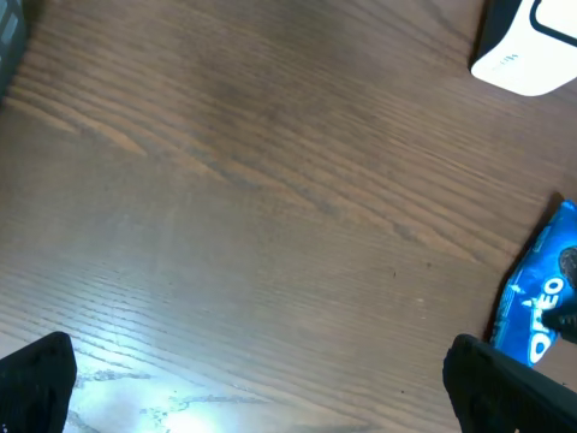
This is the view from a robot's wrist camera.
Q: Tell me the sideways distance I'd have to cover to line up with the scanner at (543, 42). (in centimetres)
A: 25.3 centimetres to the right
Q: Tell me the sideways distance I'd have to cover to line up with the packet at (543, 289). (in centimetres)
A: 27.9 centimetres to the right
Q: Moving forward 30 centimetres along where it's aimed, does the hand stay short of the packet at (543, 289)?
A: no
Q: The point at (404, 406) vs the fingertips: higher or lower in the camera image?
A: lower
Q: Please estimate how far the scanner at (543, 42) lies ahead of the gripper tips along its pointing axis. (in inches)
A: 12.0 inches
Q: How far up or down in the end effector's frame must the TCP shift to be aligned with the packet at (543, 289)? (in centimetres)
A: 15.6 centimetres down
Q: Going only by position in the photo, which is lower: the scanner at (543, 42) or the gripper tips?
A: the gripper tips
